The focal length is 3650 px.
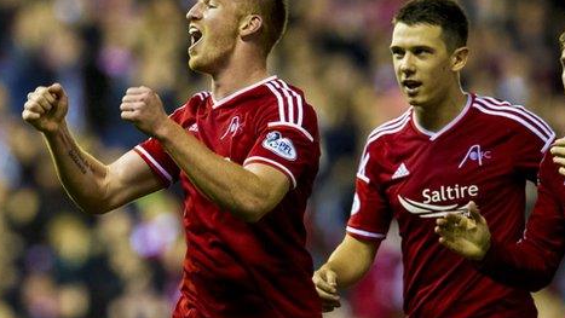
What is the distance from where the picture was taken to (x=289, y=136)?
47.2ft

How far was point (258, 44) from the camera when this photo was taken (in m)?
15.2

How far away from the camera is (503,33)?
3497cm

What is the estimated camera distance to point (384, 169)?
52.3ft

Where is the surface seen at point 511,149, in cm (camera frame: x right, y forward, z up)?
(97, 1546, 4)

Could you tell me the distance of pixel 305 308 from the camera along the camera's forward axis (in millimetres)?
14787

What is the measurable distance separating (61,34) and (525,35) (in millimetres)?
5225

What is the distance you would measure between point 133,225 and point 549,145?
47.2ft

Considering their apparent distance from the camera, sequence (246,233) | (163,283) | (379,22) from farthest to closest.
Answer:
(379,22) > (163,283) > (246,233)

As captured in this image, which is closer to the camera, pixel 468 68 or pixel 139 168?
pixel 139 168

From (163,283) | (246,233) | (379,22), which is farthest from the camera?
(379,22)

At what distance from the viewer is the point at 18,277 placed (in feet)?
94.1

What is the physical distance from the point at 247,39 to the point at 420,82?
2.90 ft

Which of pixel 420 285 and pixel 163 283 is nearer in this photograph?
pixel 420 285

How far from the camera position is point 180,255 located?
93.2 feet

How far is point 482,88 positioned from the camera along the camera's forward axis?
3167 cm

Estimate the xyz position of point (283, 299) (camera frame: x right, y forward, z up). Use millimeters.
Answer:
(5, 14654, -564)

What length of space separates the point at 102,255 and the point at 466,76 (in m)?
4.94

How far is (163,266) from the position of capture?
2836 centimetres

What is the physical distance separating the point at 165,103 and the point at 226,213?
51.8ft

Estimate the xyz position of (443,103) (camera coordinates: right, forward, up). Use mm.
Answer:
(695, 15743, 240)

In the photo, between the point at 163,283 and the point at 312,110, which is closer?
the point at 312,110

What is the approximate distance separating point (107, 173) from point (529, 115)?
1.83m
